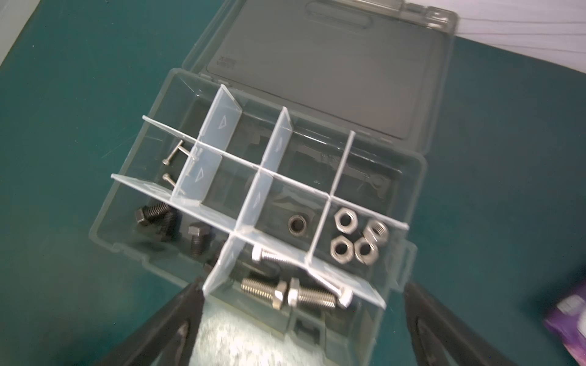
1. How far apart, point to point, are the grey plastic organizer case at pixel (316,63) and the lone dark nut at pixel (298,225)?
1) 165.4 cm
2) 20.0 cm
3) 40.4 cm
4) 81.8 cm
2) 20.0 cm
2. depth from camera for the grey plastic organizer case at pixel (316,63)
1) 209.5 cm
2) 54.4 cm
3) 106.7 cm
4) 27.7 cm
4) 27.7 cm
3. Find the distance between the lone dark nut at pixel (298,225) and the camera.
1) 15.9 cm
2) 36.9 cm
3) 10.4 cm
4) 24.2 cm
4) 24.2 cm
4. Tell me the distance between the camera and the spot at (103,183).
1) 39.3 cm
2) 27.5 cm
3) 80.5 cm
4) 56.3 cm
2) 27.5 cm
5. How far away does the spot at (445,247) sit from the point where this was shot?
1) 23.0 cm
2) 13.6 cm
1) 23.0 cm
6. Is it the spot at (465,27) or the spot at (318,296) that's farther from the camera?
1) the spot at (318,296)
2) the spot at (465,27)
2) the spot at (465,27)
